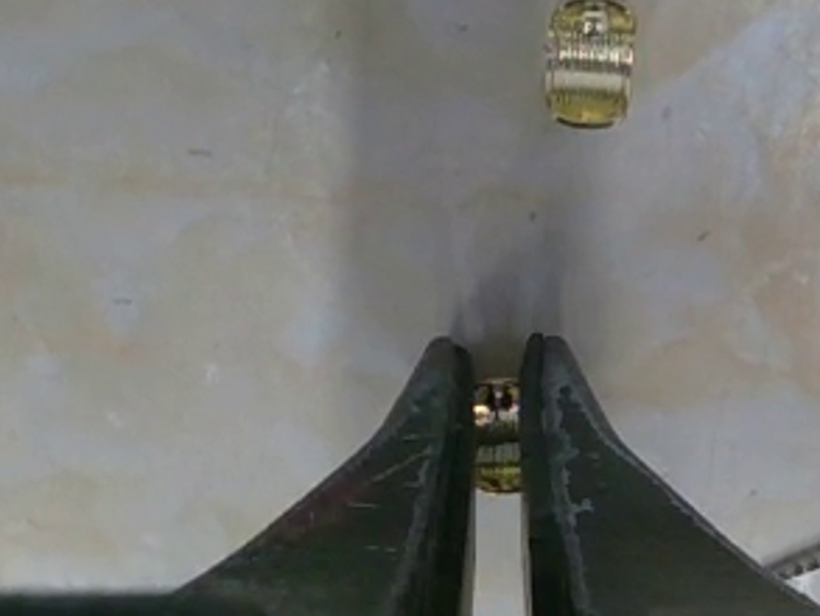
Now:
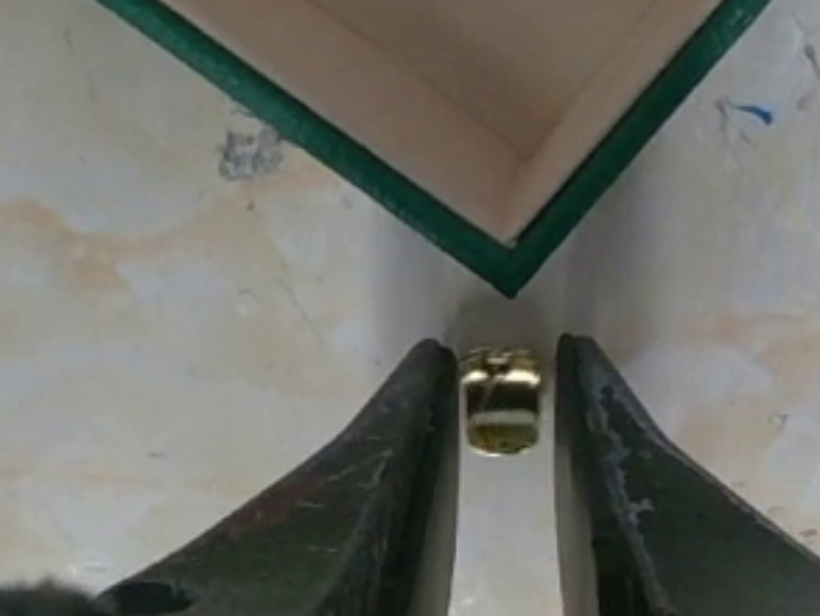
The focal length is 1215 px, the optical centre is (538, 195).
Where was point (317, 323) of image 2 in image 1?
out of view
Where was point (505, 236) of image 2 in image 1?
out of view
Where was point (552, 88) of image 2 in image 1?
out of view
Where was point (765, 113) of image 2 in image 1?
out of view
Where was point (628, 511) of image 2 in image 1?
on the gripper
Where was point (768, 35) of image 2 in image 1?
out of view
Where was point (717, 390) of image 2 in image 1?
out of view
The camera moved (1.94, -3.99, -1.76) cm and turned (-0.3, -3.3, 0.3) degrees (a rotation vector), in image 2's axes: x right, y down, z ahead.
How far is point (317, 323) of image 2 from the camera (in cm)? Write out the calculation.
In image 1: out of view, so can't triangulate
Depth by eye ≈ 15.1 cm
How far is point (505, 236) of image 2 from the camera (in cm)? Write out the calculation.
In image 1: out of view, so can't triangulate
Depth by eye ≈ 12.0 cm
